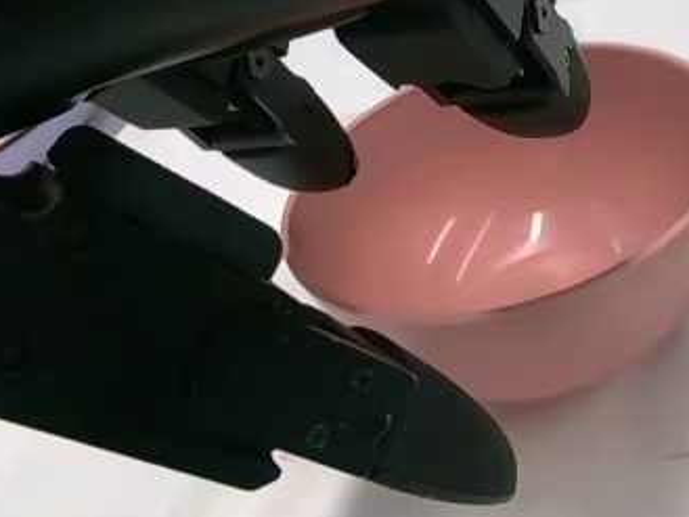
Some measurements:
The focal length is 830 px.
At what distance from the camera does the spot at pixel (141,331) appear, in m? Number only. 0.095
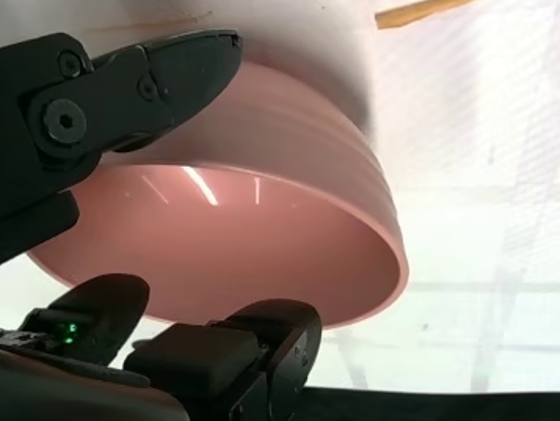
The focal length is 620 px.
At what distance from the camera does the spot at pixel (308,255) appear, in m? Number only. 0.223
